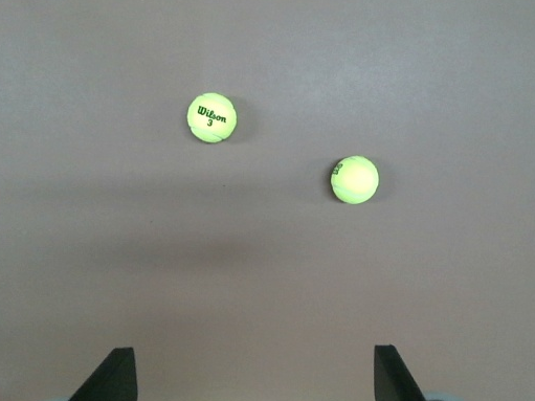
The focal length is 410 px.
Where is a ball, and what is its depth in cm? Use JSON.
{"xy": [355, 178], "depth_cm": 56.5}
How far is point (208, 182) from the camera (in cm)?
62.9
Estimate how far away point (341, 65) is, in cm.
59.3
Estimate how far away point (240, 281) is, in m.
0.661
